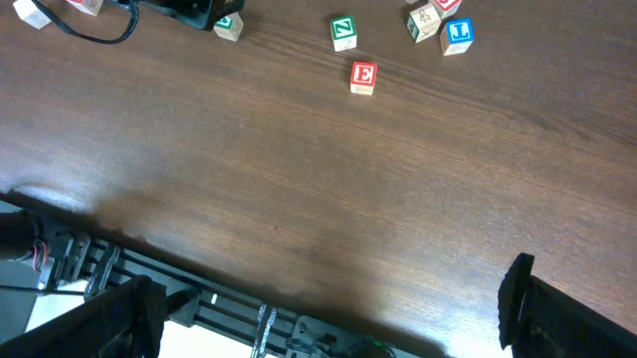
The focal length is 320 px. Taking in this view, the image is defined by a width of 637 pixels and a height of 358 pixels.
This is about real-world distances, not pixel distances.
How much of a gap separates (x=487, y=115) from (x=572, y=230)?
175mm

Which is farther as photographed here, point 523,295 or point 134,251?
point 134,251

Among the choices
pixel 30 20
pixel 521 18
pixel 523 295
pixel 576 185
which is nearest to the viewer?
pixel 523 295

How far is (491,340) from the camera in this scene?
1.281ft

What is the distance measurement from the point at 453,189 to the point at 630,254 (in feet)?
0.712

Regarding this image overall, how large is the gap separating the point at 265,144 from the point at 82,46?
1.101ft

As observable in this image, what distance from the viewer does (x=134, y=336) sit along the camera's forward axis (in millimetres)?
84

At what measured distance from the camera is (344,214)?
42.6cm

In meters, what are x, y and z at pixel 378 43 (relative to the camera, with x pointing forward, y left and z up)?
(0.447, -0.088, 0.187)

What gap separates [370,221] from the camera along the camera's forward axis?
422mm

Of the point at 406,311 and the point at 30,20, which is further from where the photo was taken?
the point at 30,20

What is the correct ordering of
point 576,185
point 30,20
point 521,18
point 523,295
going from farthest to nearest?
point 30,20
point 521,18
point 576,185
point 523,295

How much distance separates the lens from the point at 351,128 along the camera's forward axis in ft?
1.436

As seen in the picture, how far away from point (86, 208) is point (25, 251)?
0.084 meters

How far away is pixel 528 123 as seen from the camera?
0.414 meters

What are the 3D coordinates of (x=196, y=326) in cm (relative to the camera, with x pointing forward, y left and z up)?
(42.5, 15.8, -19.7)

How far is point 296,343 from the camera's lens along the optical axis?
15.34 inches

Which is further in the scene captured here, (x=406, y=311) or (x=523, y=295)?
(x=406, y=311)

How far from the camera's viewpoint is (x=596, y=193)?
0.397m

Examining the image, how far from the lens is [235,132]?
0.454m

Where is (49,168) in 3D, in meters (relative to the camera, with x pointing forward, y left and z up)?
(0.478, 0.398, 0.014)

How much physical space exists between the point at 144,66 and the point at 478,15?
48.3 centimetres

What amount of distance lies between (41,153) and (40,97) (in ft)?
0.289
